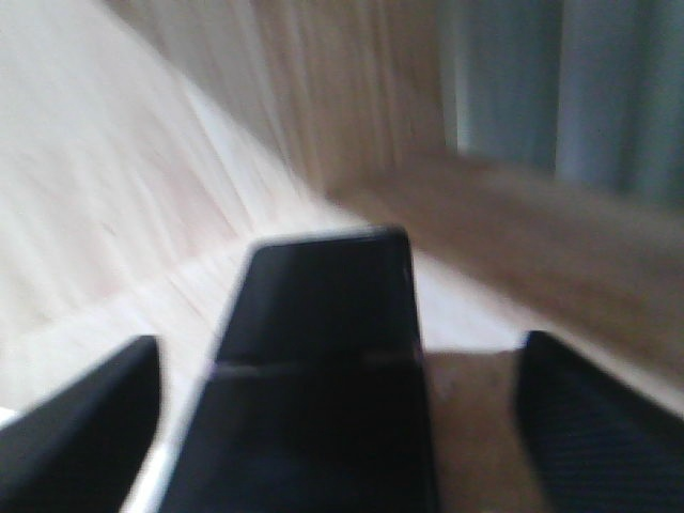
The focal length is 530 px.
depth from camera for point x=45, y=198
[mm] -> About 221 mm
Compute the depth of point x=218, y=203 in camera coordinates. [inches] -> About 10.2 in
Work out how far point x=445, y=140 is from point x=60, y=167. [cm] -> About 22.7 cm
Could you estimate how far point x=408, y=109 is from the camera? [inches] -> About 12.5 in
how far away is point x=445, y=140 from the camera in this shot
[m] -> About 0.348 m
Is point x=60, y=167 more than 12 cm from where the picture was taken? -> Yep
